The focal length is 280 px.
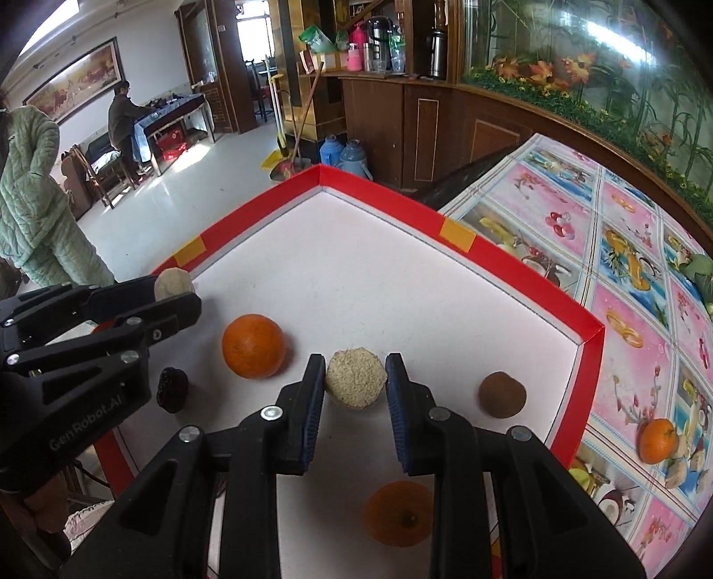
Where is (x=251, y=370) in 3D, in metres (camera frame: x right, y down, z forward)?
(-0.048, 0.036, 0.121)

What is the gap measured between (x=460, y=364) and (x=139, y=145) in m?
3.554

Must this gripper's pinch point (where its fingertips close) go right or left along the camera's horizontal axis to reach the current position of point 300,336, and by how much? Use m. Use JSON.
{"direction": "left", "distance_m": 0.031}

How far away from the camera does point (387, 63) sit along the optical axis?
1120mm

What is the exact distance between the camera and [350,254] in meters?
0.191

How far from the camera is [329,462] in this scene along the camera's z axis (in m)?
0.113

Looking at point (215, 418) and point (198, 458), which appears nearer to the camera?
point (198, 458)

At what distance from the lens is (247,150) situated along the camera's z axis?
238.4cm

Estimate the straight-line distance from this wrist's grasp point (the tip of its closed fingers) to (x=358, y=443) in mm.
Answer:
37

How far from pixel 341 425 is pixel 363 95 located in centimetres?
154.5

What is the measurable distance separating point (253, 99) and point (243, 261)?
3851 millimetres

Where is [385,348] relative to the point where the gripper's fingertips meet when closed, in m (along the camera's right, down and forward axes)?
(0.017, -0.006, 0.019)

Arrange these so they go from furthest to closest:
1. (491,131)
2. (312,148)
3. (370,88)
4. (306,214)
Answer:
1. (312,148)
2. (370,88)
3. (491,131)
4. (306,214)

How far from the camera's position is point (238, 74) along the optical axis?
7.570 ft

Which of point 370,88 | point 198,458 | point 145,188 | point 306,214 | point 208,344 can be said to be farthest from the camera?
point 145,188

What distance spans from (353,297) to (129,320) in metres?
0.125

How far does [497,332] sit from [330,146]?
1550 millimetres

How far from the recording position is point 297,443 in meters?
0.069

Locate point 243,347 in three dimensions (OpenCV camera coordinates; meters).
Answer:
(-0.051, 0.025, 0.119)

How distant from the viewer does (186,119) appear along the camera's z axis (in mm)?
2786

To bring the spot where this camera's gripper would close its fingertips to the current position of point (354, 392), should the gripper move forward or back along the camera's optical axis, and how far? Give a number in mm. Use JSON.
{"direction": "back", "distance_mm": 19}

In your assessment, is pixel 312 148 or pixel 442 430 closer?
pixel 442 430

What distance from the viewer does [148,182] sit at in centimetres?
234.6

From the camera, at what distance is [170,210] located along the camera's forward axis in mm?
1807

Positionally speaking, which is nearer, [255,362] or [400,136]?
[255,362]

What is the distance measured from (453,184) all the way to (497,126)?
108.3 cm

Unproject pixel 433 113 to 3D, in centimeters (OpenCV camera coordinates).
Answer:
(39.3, -88.4, 109.2)
